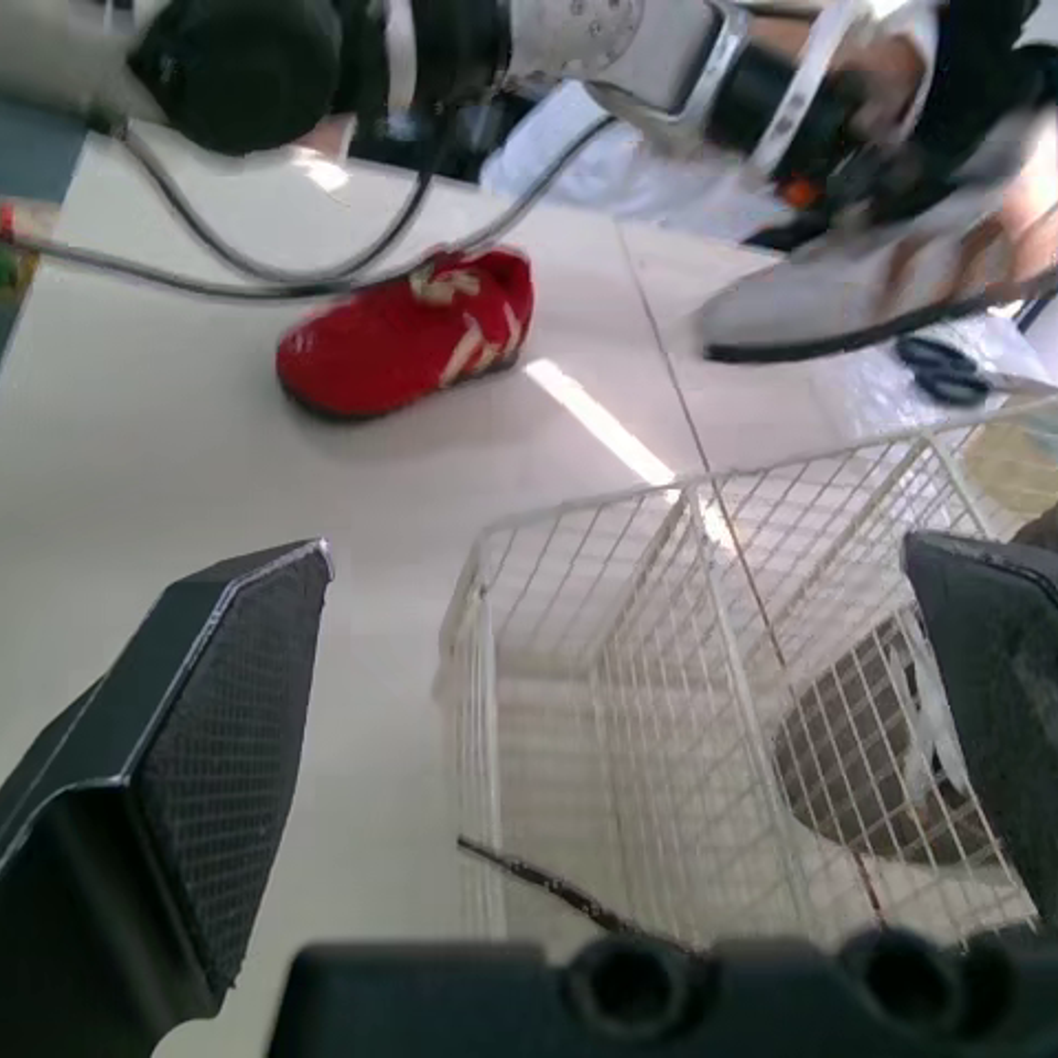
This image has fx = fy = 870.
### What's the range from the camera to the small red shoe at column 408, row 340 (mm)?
457 mm.

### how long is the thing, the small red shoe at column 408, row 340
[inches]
5.9 in.

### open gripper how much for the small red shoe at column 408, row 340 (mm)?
64 mm.

